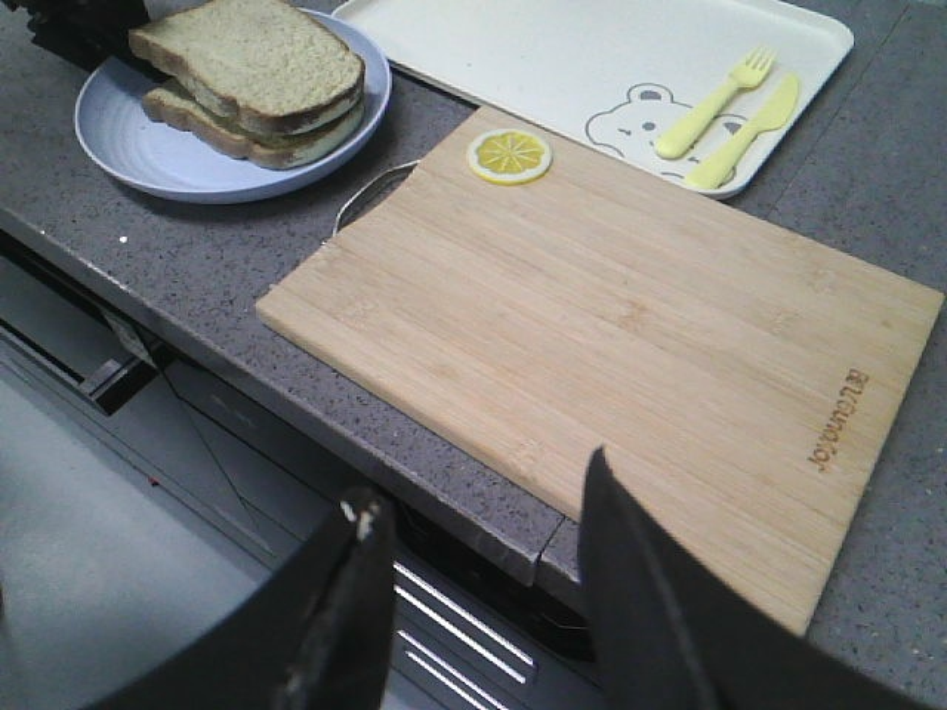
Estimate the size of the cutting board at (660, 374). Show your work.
Actual size ≈ 32.5 cm
Edge pixels: (335, 238), (872, 464)
Apparent size = √((872 - 335)² + (464 - 238)²) = 583 px
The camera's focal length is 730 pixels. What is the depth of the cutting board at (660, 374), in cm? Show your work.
Depth = focal length · actual size / apparent size = 730 · 32.5 / 583 = 40.7 cm
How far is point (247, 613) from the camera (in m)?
0.078
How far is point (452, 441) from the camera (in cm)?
38.5
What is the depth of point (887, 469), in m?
0.379
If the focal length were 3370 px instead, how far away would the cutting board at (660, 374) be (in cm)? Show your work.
Depth = focal length · actual size / apparent size = 3370 · 32.5 / 583 = 187.9 cm
